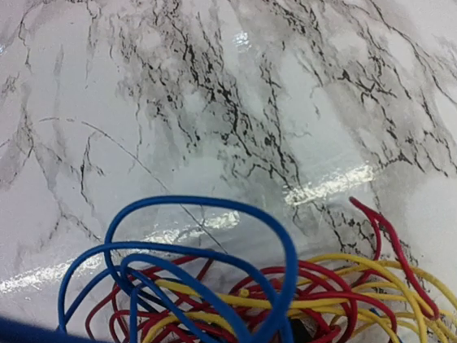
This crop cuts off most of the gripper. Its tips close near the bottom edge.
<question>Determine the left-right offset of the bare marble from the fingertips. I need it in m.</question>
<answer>0.013 m right</answer>
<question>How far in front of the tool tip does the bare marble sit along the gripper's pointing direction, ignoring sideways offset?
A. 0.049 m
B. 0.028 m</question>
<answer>A</answer>
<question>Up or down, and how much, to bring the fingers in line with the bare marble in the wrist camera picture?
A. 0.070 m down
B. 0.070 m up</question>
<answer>B</answer>
